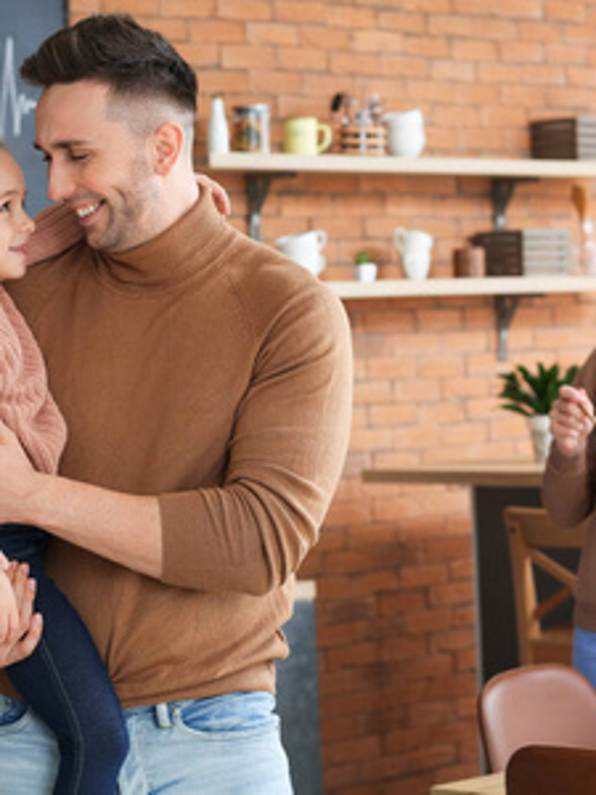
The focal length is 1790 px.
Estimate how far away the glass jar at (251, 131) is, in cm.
505.5
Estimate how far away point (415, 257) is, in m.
5.422
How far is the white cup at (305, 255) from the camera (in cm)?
505.5
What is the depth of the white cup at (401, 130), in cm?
536.3
